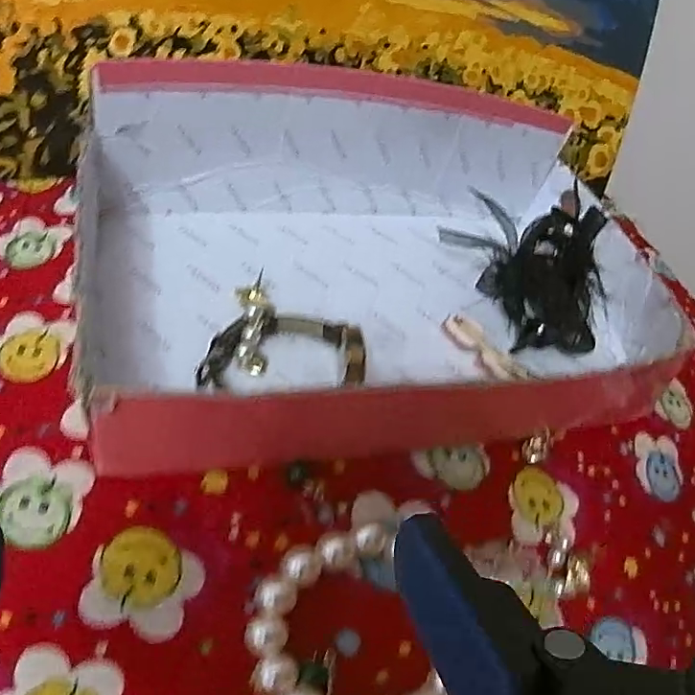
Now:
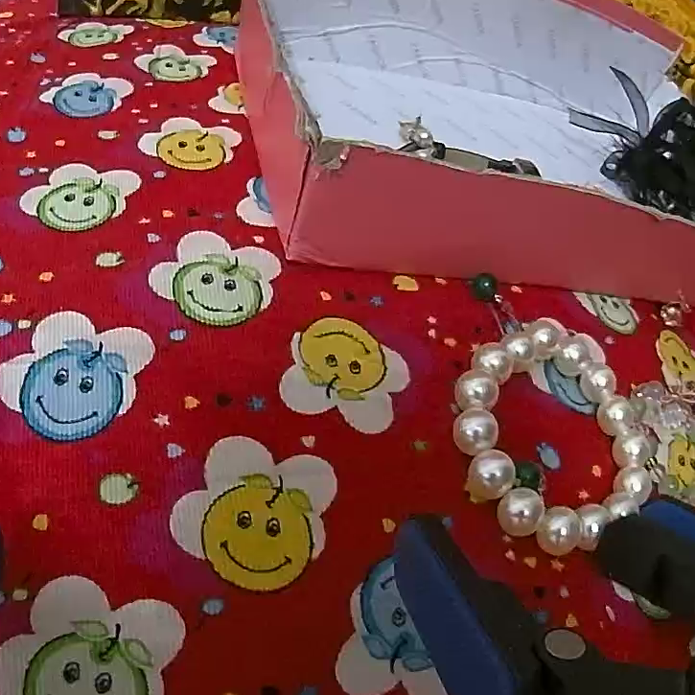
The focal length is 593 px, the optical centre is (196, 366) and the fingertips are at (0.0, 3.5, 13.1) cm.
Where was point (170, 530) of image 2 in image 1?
out of view
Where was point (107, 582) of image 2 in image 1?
out of view
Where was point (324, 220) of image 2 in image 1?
[117, 447]
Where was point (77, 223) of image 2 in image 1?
out of view
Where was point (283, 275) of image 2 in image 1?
[94, 490]
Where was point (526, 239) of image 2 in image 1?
[332, 432]
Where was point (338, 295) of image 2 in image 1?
[144, 505]
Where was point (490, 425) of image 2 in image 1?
[278, 630]
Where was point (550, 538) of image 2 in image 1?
out of view
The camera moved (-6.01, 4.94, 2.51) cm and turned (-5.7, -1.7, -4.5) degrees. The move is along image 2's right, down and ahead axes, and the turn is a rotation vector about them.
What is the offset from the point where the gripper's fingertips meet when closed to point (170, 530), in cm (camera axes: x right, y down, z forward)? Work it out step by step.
In image 1: out of view, so can't triangulate
Depth ~ 13.5 cm
Right of the camera ~ -0.6 cm
Down from the camera ~ 3.9 cm
From the fingertips = (right, down, depth) - fingertips = (-0.6, 3.9, 13.5) - (0.0, 3.5, 13.1) = (-0.6, 0.4, 0.4) cm
Would the fingertips close on that exact spot? yes
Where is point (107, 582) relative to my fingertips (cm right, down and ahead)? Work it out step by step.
In image 1: out of view, so can't triangulate
Depth ~ 12.6 cm
Right of the camera ~ -2.0 cm
Down from the camera ~ 4.9 cm
From the fingertips = (right, down, depth) - fingertips = (-2.0, 4.9, 12.6) - (0.0, 3.5, 13.1) = (-2.0, 1.4, -0.5) cm
Would the fingertips close on that exact spot? maybe
